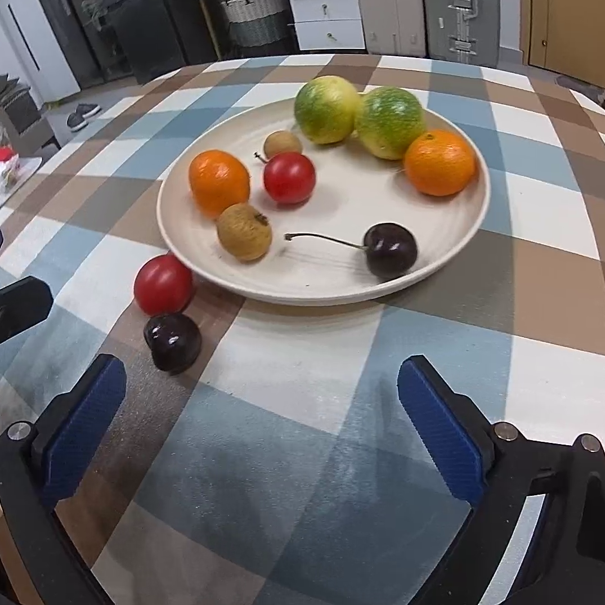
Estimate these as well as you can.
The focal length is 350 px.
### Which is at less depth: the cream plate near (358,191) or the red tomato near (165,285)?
The red tomato.

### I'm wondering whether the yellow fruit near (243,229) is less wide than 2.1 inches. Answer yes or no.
Yes.

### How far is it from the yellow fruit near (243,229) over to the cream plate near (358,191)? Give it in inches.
Roughly 4 inches.

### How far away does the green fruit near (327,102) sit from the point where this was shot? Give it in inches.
Roughly 10 inches.

